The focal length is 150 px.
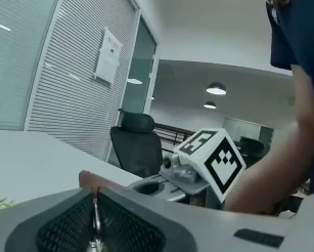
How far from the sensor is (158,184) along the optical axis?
22.3cm

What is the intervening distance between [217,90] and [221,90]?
8.3cm

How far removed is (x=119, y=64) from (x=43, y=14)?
37.59 inches

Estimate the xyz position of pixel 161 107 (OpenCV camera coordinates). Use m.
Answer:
(0.122, -0.420, 3.566)

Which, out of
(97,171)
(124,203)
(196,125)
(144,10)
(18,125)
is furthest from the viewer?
(196,125)

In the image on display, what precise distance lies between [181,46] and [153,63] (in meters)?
0.598

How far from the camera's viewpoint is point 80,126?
3.708ft

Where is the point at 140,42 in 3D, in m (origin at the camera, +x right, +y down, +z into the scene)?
(-0.160, -1.120, 1.950)

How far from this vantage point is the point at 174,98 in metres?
3.511

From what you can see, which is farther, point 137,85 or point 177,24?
point 177,24

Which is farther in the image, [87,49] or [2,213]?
[87,49]

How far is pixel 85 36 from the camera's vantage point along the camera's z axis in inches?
37.84

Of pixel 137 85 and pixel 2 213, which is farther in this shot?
pixel 137 85

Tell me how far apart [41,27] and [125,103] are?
4.354ft

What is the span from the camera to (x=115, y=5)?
1.223m

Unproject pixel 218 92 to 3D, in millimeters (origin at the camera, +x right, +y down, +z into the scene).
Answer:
(1307, -666, 3368)

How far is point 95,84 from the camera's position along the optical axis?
1.206m

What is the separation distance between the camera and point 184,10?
2.624 meters

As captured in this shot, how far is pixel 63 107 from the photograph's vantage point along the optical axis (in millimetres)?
920

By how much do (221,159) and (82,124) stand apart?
116.8cm

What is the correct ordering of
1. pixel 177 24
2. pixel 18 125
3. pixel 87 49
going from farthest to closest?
pixel 177 24 > pixel 87 49 > pixel 18 125

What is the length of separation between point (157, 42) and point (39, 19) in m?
2.182

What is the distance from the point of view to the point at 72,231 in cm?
6.9
